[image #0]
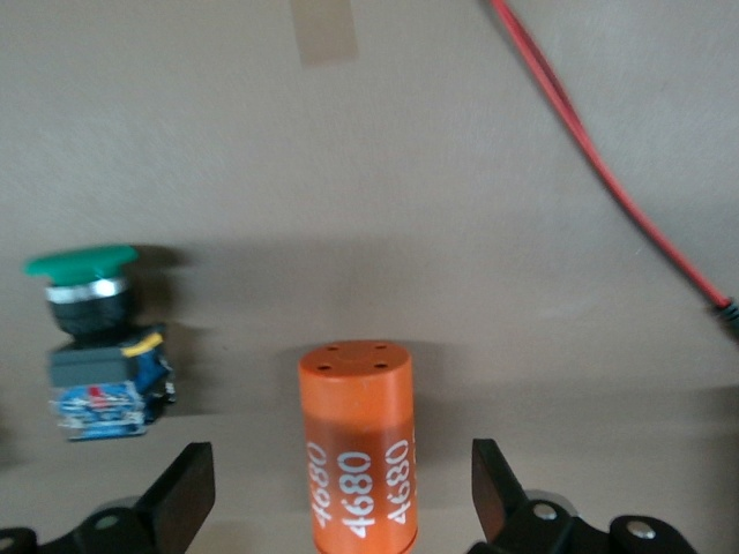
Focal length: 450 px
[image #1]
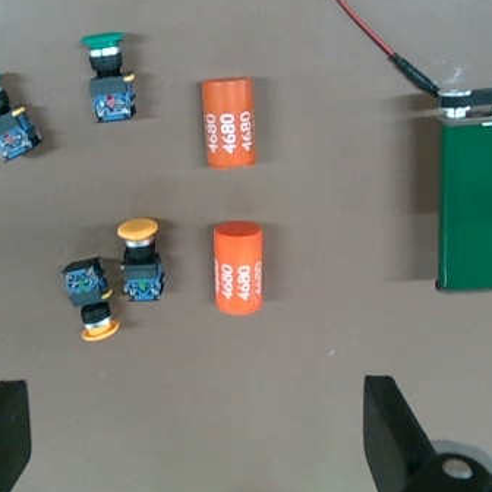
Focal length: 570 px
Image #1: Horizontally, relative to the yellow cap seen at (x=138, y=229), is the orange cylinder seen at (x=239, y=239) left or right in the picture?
Right.
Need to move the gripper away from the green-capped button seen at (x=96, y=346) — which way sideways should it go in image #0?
Right.
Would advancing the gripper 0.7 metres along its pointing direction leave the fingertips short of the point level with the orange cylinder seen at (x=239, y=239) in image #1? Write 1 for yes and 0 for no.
0
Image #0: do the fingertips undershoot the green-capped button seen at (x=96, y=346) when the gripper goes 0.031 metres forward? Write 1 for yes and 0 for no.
0
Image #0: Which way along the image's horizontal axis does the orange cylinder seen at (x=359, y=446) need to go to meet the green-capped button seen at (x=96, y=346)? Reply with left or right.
Left.
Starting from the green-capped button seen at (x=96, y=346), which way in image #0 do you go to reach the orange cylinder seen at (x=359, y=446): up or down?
Down.
